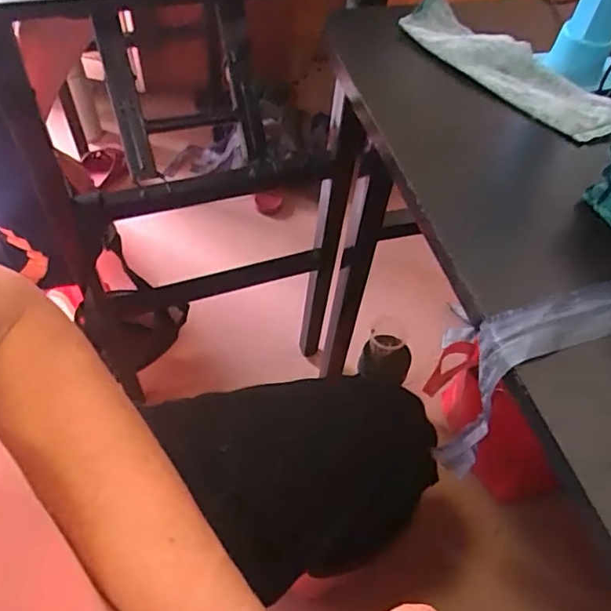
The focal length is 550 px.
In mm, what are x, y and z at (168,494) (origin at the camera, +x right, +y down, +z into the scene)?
(-65, 89, 258)

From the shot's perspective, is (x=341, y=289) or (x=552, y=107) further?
(x=341, y=289)

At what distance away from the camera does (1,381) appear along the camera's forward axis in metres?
0.263

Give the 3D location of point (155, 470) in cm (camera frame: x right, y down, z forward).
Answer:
(-7.2, 8.0, 26.3)

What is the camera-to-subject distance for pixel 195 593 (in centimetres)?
22.6

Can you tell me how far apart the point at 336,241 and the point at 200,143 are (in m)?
0.790

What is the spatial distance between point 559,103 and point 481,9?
0.532 feet

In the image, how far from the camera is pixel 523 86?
410 millimetres

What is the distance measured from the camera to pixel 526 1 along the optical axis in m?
0.514

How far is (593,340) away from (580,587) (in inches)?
30.86

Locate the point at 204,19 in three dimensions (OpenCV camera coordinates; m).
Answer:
(-0.210, -0.594, 1.174)

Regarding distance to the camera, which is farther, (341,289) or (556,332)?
(341,289)

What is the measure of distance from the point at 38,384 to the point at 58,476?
0.149 ft

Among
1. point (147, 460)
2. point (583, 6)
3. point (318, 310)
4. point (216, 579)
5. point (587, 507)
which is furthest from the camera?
point (318, 310)

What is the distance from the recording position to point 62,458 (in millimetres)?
252

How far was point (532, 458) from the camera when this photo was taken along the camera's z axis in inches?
33.93

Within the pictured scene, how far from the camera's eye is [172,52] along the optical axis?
1.334 metres

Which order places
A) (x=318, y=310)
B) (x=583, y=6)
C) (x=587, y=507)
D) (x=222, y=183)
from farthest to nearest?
(x=318, y=310) → (x=587, y=507) → (x=222, y=183) → (x=583, y=6)

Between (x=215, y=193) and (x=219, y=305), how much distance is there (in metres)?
0.416

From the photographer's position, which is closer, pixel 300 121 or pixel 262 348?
pixel 262 348

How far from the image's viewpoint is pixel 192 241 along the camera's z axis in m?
1.394

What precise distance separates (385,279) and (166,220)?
22.25 inches

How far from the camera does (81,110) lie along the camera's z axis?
4.704ft
